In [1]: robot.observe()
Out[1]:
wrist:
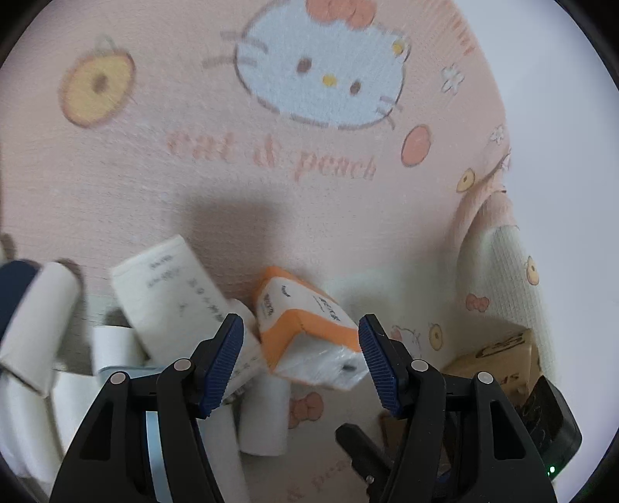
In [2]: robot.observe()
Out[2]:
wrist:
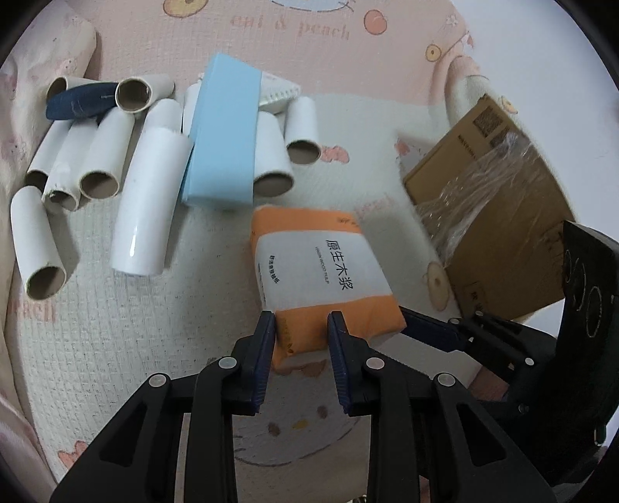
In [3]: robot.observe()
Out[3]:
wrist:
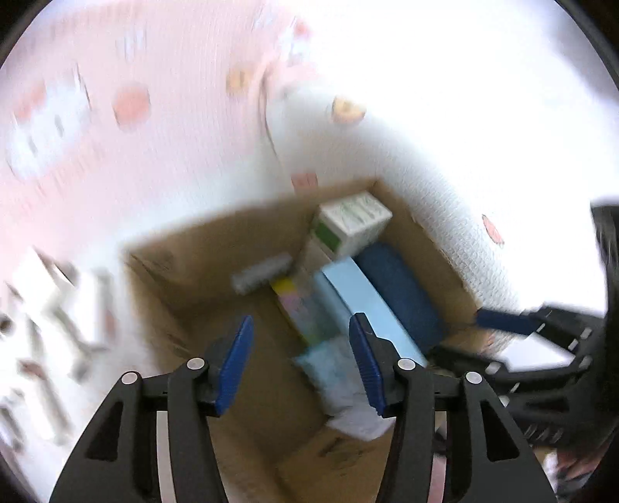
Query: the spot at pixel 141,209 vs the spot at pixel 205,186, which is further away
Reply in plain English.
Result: As for the spot at pixel 141,209 and the spot at pixel 205,186, the farther away is the spot at pixel 205,186.
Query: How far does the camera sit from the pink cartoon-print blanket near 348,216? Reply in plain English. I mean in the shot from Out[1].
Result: By my estimate, the pink cartoon-print blanket near 348,216 is 0.282 m from the camera.
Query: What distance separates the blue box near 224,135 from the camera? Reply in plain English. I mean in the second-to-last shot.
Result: From where the picture was taken, the blue box near 224,135 is about 0.171 m away.
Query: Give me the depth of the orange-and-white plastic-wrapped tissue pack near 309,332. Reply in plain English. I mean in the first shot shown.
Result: By my estimate, the orange-and-white plastic-wrapped tissue pack near 309,332 is 0.142 m from the camera.
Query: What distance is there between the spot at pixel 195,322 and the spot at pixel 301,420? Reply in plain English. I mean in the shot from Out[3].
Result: In the real scene, the spot at pixel 195,322 and the spot at pixel 301,420 are separated by 0.205 m, point to point.
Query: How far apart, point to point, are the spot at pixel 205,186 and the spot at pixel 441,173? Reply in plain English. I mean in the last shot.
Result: From the spot at pixel 205,186 to the spot at pixel 441,173 it is 0.404 m.
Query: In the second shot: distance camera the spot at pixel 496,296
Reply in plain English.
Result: The distance from the camera to the spot at pixel 496,296 is 0.217 m.
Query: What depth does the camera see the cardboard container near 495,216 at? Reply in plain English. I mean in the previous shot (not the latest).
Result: The image puts the cardboard container near 495,216 at a depth of 0.201 m.
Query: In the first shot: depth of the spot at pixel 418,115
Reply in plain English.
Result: Measured from the camera, the spot at pixel 418,115 is 0.239 m away.
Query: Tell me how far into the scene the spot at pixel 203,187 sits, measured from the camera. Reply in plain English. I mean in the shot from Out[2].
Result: The camera sees the spot at pixel 203,187 at a depth of 0.161 m.
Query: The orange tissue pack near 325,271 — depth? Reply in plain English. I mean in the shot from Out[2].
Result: The camera is separated from the orange tissue pack near 325,271 by 0.141 m.
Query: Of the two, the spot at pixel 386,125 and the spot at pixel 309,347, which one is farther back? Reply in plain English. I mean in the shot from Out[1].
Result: When the spot at pixel 386,125 and the spot at pixel 309,347 are compared by camera distance, the farther is the spot at pixel 386,125.
